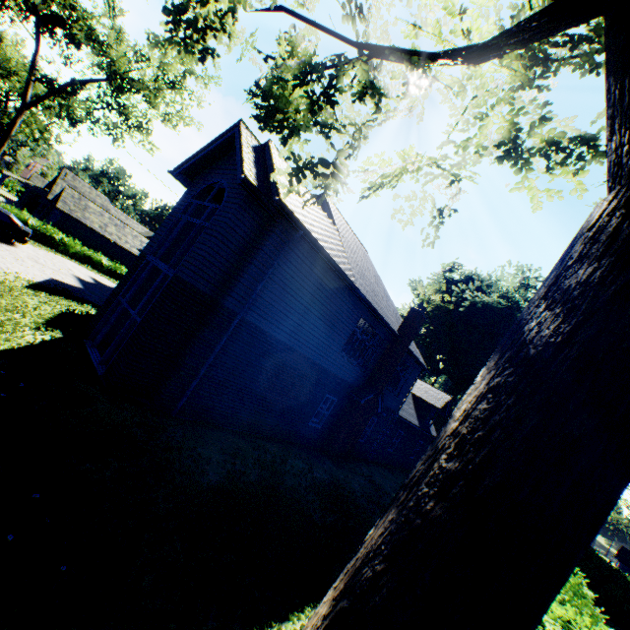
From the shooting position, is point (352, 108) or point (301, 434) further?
point (301, 434)

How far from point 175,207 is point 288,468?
1017 cm

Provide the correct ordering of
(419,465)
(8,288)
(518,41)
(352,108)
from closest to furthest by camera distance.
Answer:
1. (419,465)
2. (518,41)
3. (352,108)
4. (8,288)

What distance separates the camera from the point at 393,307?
19703mm

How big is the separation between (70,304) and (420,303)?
53.8 ft

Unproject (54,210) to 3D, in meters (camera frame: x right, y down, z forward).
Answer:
(-27.64, -11.13, 33.44)

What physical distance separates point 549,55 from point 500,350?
6.13 ft

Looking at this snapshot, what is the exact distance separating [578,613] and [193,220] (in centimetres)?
1366

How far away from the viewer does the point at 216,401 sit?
33.7ft

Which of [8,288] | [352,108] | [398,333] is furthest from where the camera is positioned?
[398,333]

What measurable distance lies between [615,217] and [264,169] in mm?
10373

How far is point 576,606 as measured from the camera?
704 cm

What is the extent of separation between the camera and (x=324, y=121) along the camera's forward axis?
316 centimetres

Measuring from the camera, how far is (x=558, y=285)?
3.22 feet

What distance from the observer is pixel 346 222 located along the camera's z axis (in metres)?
18.5

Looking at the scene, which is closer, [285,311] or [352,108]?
[352,108]

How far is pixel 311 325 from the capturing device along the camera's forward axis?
12.1m

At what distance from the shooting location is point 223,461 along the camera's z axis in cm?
856

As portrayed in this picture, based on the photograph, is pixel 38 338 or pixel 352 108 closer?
pixel 352 108

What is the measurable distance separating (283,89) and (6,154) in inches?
4003

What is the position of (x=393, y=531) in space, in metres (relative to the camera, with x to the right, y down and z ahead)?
(0.24, 0.65, 0.95)

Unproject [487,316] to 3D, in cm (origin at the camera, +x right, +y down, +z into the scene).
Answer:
(2492, 21, 4544)

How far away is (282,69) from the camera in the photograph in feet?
7.75
